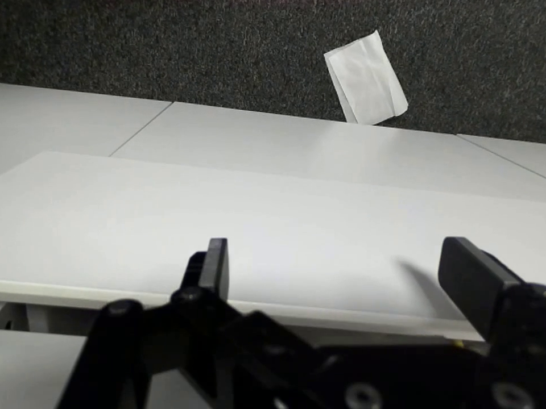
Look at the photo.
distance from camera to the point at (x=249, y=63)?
91.1cm.
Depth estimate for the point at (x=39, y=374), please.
18.2cm.
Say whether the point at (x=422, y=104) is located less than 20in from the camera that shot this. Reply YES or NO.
NO.
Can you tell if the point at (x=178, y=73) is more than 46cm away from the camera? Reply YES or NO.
YES.
